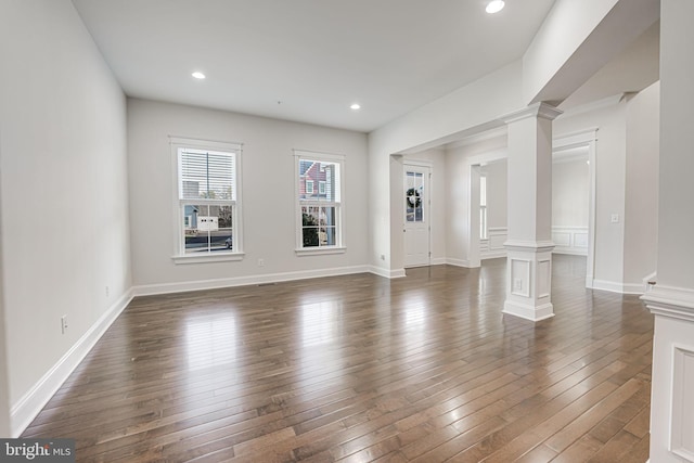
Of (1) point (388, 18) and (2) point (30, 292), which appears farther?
(1) point (388, 18)

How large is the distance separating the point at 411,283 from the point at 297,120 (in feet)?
11.9

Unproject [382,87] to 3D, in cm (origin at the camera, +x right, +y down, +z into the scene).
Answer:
(49, -200, 411)

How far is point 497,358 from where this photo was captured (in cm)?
247

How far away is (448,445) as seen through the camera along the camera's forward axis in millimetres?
1518

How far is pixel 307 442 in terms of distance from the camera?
60.8 inches

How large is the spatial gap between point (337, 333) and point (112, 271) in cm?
276

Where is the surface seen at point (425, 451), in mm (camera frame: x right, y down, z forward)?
(390, 1092, 1474)

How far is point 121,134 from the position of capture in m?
4.07

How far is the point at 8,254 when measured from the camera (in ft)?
5.31

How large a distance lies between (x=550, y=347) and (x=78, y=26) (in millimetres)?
5070

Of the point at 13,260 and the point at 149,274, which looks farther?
the point at 149,274

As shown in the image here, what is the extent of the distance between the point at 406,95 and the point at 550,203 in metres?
2.43

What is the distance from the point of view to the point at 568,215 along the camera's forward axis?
930 cm

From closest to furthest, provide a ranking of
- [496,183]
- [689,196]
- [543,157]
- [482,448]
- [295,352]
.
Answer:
[689,196] → [482,448] → [295,352] → [543,157] → [496,183]

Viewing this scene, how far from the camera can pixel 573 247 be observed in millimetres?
9164

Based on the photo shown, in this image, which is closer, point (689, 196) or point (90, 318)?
point (689, 196)

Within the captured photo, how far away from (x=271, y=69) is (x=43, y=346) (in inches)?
132

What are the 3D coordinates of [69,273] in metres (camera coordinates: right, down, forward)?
(-2.21, 0.34, 2.37)

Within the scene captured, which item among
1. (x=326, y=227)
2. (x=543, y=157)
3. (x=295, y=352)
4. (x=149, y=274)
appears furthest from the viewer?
(x=326, y=227)

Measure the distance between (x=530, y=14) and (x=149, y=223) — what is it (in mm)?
5338

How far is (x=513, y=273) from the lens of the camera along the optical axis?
3.57m

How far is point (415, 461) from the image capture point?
141cm
